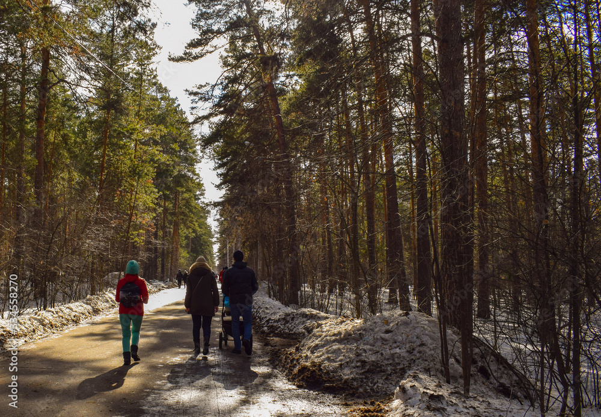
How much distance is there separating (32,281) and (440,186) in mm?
12607

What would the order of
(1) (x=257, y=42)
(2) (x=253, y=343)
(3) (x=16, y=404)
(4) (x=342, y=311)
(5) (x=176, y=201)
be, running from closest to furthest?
(3) (x=16, y=404) → (2) (x=253, y=343) → (4) (x=342, y=311) → (1) (x=257, y=42) → (5) (x=176, y=201)

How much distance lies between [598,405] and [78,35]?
12229 mm

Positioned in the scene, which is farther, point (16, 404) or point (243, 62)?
point (243, 62)

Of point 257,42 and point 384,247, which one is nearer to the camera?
point 384,247

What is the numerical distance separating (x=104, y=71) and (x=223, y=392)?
50.2ft

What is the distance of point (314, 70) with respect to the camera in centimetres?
1352

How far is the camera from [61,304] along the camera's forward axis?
1467cm

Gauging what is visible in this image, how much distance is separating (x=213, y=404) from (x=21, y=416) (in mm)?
1992

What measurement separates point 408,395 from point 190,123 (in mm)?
15037

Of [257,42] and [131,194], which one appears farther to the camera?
[131,194]

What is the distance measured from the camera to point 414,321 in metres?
6.34

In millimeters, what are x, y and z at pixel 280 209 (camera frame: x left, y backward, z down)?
(849, -18000, 26)

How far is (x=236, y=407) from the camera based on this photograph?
4965mm

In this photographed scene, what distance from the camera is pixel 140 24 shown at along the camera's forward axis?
32.8 ft

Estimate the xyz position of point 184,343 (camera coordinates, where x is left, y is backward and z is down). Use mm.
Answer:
(2663, -9539, 3099)

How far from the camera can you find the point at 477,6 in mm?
8164

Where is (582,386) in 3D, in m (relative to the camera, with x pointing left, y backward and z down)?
(-2.89, -4.24, 1.81)

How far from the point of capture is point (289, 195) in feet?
52.2

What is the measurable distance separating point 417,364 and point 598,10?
4.53 m

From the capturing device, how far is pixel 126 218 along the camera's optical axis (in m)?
26.6

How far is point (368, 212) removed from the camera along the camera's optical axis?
18766 millimetres

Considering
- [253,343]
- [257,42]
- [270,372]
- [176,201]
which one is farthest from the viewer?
[176,201]
